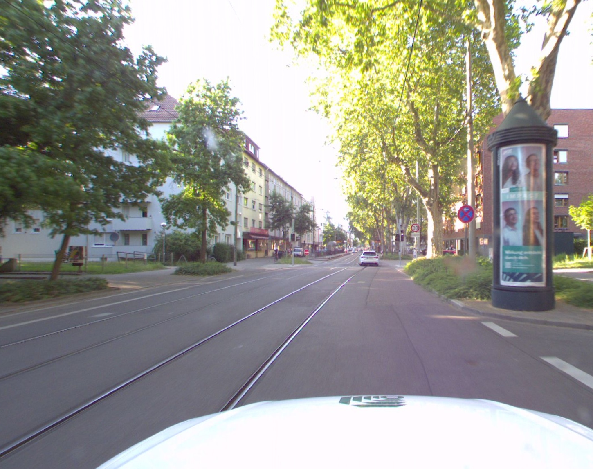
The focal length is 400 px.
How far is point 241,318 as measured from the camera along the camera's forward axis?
9360 mm

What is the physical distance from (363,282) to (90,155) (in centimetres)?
1246

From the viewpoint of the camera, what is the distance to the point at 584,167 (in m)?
48.7

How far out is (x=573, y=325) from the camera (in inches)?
280

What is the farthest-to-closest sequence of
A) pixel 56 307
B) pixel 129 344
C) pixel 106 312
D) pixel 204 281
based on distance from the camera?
1. pixel 204 281
2. pixel 56 307
3. pixel 106 312
4. pixel 129 344

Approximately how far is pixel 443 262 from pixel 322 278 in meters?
6.61

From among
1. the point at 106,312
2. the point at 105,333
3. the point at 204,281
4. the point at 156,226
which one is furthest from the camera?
the point at 156,226

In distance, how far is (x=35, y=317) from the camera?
11.0 m

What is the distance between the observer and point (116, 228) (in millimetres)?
44124

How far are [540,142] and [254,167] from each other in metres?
56.1

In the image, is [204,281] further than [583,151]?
No

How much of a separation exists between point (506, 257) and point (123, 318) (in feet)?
29.8

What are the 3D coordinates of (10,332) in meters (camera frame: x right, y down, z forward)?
(-5.24, 1.84, 8.51)

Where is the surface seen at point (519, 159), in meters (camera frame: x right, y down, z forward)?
(5.39, -1.78, 8.82)

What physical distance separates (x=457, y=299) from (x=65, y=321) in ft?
32.1

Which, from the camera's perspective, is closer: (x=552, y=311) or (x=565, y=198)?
(x=552, y=311)

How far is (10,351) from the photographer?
22.4 ft

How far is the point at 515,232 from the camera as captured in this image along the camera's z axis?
8.86m

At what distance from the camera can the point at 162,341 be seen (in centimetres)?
716

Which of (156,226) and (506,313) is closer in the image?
(506,313)

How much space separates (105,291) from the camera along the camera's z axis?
17.4 meters

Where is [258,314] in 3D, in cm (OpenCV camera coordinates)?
(-79, 185, 945)

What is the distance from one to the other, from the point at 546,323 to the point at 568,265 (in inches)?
845
